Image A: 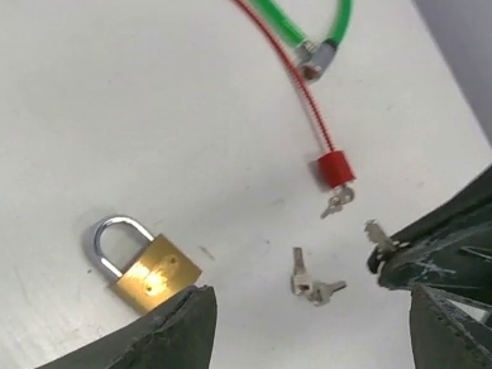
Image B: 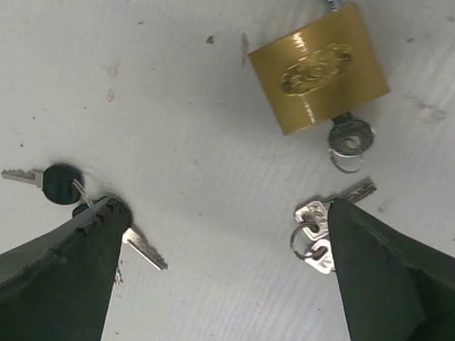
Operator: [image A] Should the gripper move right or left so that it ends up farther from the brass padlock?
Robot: right
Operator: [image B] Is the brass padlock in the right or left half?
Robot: right
